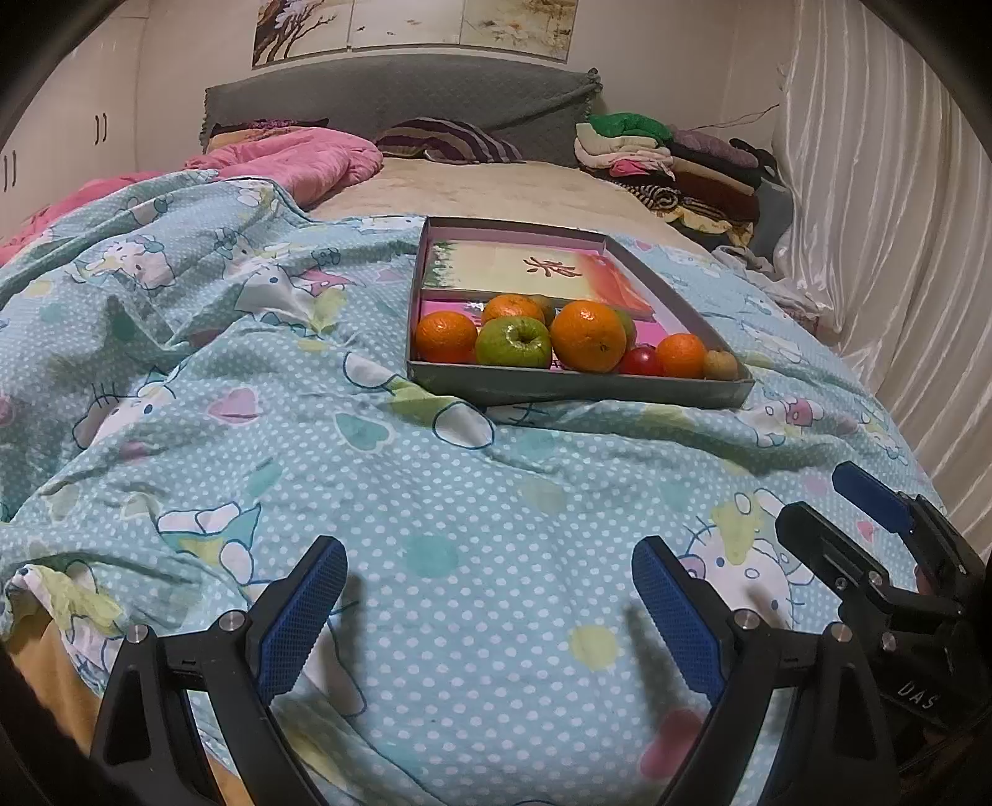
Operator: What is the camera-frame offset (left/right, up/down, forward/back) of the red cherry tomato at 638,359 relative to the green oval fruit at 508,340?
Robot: Right by 8.2 cm, then down by 0.2 cm, then forward by 3.1 cm.
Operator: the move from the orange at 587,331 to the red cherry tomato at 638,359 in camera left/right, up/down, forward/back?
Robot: Right by 4.2 cm, then down by 0.6 cm, then forward by 3.8 cm.
